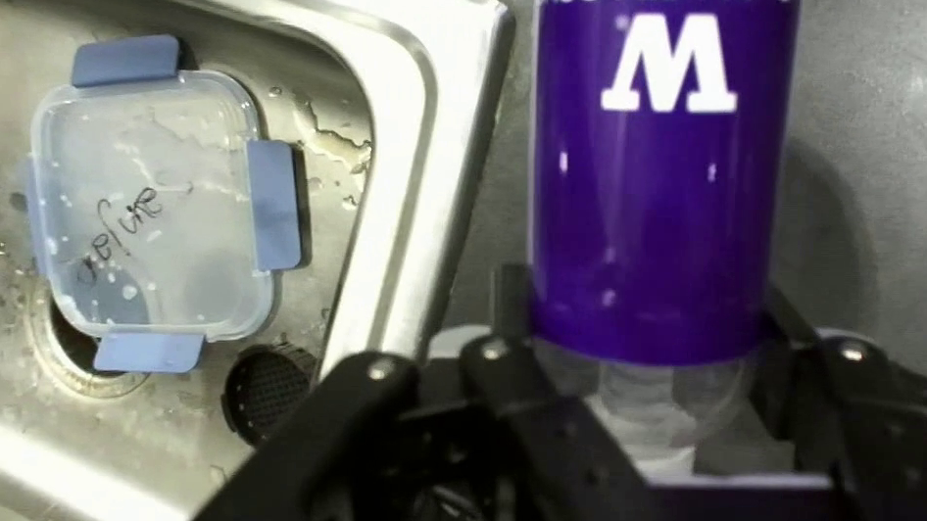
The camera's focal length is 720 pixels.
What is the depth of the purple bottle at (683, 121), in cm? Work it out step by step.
Real span ≈ 4.6 cm
Edges: (534, 117), (784, 124)
Apparent span = √((784 − 534)² + (124 − 117)²) = 250 px
Distance = focal length × real span / apparent span = 720 × 4.6 / 250 = 13.2 cm
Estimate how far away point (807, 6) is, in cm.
24.4
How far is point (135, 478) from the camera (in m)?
0.49
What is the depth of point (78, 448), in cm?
50.8
